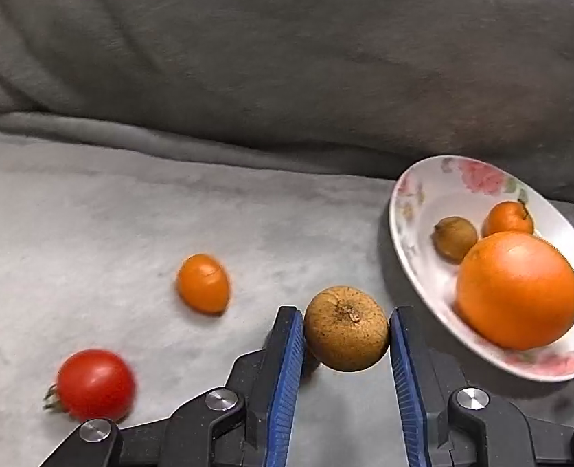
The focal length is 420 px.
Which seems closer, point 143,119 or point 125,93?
point 125,93

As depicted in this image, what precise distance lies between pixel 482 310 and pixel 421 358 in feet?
0.422

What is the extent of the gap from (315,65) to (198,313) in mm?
147

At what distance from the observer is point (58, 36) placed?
194 millimetres

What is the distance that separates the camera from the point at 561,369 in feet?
0.636

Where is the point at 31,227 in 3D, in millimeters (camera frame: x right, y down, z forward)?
(-140, -1, 200)

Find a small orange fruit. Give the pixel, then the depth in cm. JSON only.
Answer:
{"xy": [202, 283], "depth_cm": 19.3}

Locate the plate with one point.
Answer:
(417, 263)

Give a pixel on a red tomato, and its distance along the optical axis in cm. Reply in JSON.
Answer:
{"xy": [95, 384], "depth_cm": 14.2}

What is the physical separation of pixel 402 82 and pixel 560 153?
19.6cm

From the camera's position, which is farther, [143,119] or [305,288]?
[143,119]

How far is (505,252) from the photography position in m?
0.197

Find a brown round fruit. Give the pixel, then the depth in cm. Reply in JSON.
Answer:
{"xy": [347, 328], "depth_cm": 11.9}

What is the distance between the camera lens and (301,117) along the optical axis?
255 millimetres

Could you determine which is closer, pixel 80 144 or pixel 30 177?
pixel 30 177

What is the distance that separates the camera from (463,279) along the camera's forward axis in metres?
0.214

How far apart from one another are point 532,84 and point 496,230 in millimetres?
109

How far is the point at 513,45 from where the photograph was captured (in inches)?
8.73

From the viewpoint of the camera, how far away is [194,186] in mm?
252

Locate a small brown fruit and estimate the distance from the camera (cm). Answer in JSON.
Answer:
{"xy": [453, 239], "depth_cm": 25.1}

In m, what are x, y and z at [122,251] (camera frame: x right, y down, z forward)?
(-0.086, 0.010, 0.209)

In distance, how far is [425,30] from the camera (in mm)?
209
